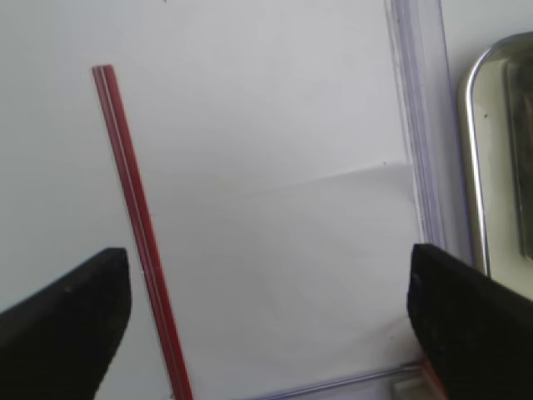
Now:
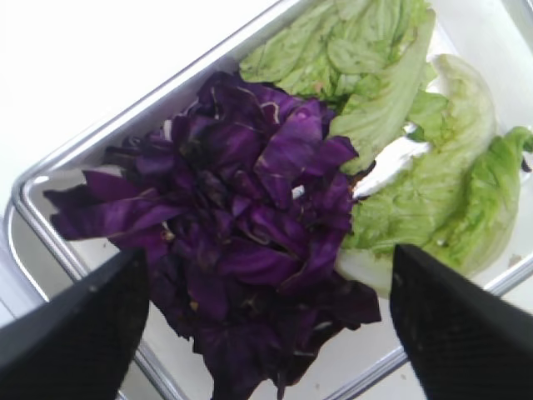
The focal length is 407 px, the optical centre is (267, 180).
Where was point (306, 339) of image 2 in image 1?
out of view
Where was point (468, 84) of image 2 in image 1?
out of view
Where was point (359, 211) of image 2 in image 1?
out of view
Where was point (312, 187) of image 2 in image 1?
out of view
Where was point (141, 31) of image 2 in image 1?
out of view
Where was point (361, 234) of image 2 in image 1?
out of view
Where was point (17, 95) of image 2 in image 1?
out of view
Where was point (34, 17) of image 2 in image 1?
out of view
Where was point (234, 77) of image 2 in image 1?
out of view
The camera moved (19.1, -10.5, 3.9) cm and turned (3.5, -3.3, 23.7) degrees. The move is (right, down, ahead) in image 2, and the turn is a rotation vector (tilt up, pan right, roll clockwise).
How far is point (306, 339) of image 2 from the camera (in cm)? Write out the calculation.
In image 1: out of view, so can't triangulate
Estimated depth ≈ 17.4 cm
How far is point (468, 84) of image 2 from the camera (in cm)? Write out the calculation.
In image 1: out of view, so can't triangulate
Estimated depth ≈ 18.3 cm
